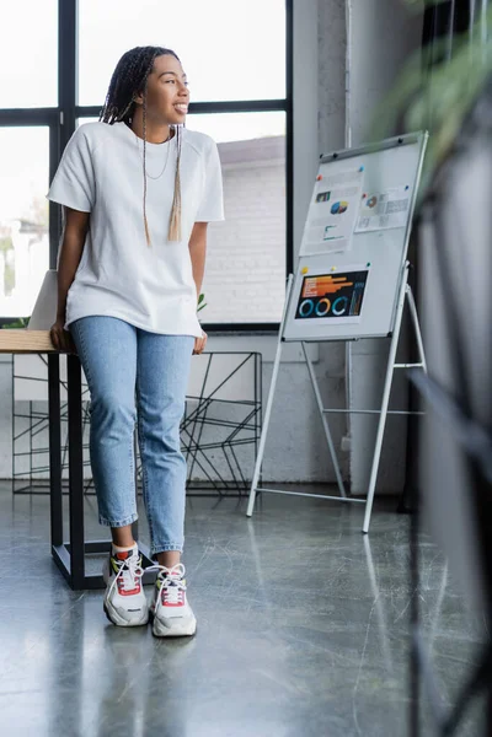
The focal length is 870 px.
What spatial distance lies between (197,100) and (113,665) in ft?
11.9

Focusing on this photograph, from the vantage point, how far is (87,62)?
4.68 metres

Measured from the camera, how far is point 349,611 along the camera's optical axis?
205cm

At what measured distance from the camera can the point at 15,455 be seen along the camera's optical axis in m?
4.39

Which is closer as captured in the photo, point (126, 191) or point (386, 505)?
point (126, 191)

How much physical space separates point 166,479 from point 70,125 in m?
3.18

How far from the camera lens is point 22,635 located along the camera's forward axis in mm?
1849

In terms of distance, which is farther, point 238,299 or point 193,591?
point 238,299

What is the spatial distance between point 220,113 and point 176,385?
3021mm

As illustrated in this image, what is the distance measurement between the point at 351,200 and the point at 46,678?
2542 mm

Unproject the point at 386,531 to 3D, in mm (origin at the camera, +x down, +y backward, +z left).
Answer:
(584, -3115, -505)

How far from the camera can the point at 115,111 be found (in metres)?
2.09

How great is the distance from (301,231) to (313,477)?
1.27m

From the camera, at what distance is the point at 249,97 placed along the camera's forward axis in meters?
4.62

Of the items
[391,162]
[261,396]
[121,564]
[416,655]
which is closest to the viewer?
[416,655]

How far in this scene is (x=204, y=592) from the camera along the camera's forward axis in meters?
2.23

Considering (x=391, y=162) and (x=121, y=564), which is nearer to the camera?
(x=121, y=564)

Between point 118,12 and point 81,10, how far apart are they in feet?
0.65

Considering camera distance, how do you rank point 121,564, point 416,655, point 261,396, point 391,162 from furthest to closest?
point 261,396
point 391,162
point 121,564
point 416,655

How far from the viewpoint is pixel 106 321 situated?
194 centimetres

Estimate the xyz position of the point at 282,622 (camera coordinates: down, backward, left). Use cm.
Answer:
(57, -196, -8)

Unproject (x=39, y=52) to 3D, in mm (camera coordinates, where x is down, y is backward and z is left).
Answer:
(-1717, -4711, 1117)

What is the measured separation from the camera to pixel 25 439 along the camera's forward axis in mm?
4625
